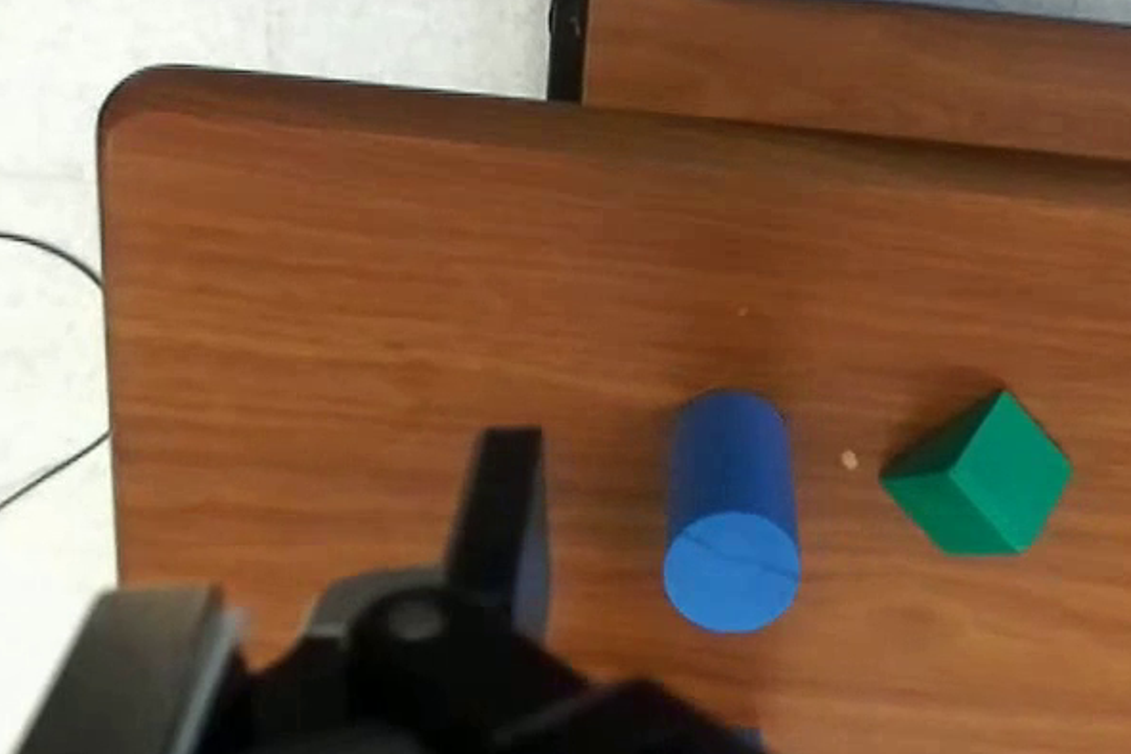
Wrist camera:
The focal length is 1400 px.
To fit around the green triangular block, the fingers should spread 39 mm.
